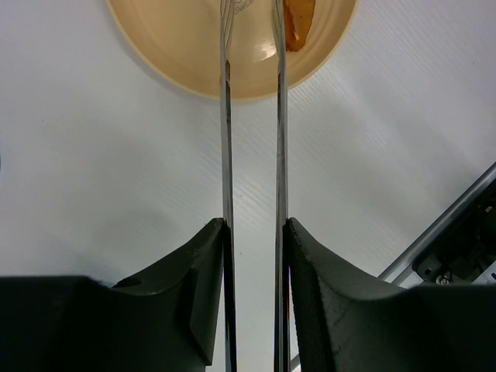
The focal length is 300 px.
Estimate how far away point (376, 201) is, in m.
0.313
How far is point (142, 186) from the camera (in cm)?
28.0
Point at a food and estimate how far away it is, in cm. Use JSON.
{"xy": [298, 11], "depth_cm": 24.2}
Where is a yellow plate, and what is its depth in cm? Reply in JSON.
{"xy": [173, 34], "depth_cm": 24.7}
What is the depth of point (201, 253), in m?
0.099
